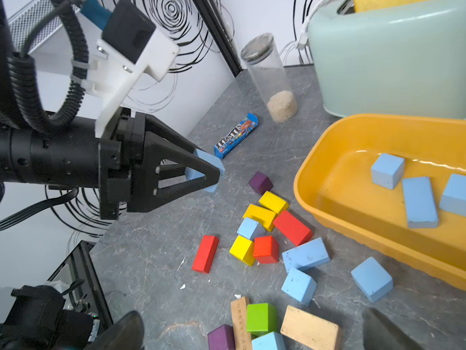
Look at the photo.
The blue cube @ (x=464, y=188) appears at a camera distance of 24.6 cm.
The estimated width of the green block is 3.9 cm.
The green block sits 28.0 cm from the camera.
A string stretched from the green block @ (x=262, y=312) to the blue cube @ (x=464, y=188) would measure 26.3 cm.
